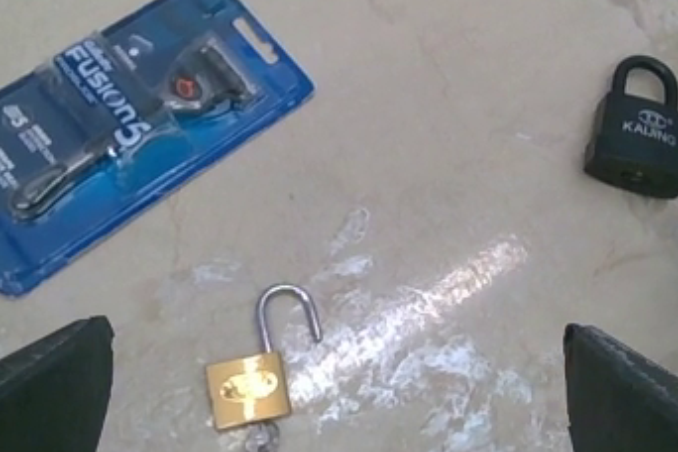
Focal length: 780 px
Consider two statements: the brass padlock at (248,385) is to the right of the black padlock at (639,143), and the brass padlock at (248,385) is to the left of the black padlock at (639,143). Which statement holds, the second claim or the first claim? The second claim
Viewing the camera frame through a mirror by mistake, on which side of the gripper would the black padlock at (639,143) seem to be, left or right? Left
